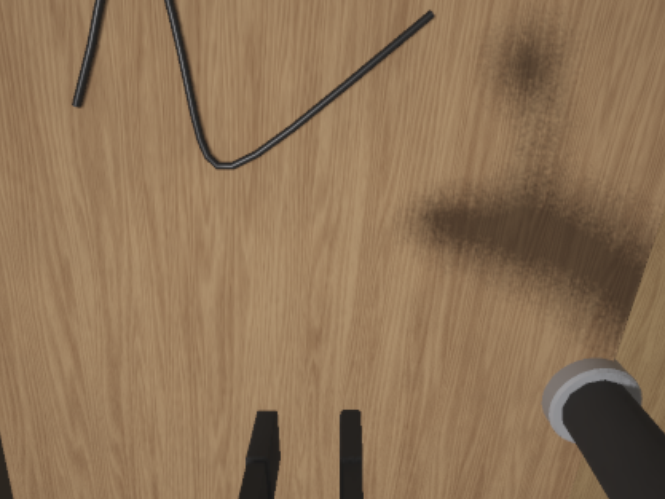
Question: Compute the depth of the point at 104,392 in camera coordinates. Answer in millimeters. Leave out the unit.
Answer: 476

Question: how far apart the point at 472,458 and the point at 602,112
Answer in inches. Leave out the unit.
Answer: 14.1

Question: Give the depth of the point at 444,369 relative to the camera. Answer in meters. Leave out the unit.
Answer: 0.470

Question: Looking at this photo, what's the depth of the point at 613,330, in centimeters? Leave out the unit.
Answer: 45.6

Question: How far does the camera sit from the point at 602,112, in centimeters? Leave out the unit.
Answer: 38.2

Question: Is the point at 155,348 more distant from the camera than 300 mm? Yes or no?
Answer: yes

